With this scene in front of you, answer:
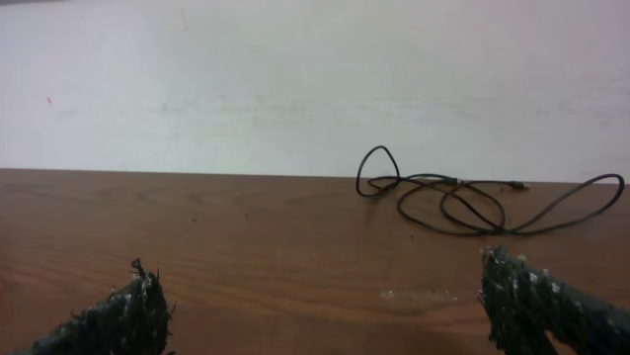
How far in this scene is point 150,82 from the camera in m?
0.632

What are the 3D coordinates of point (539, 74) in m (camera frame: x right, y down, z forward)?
(0.356, -0.163, 0.505)

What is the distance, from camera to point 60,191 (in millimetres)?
645

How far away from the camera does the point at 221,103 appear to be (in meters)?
0.622

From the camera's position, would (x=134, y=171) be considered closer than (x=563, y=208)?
No

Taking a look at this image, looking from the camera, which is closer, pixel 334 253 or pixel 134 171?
pixel 334 253

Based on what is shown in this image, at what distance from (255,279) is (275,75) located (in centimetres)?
36.5

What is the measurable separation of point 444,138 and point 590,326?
1.803ft

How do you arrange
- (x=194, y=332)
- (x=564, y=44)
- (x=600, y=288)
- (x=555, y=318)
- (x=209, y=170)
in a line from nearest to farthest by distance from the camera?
(x=555, y=318), (x=194, y=332), (x=600, y=288), (x=564, y=44), (x=209, y=170)

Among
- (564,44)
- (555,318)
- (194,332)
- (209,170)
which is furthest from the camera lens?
(209,170)

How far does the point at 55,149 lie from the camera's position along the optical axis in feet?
2.435

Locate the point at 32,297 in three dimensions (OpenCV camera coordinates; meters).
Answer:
(-0.336, 0.142, 0.375)

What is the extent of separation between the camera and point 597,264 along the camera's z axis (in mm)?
381

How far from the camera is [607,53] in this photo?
18.88 inches

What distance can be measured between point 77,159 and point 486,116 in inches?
34.44

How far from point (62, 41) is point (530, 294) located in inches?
33.28

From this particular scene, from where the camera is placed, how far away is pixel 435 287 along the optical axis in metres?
0.362

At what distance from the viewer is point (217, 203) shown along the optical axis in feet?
1.849

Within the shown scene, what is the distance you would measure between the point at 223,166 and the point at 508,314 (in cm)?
64.2

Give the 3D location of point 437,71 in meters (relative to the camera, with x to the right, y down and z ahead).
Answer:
(0.204, -0.175, 0.531)

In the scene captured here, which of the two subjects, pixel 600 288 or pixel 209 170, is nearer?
pixel 600 288

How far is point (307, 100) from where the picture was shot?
0.589 meters

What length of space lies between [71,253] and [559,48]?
784 mm
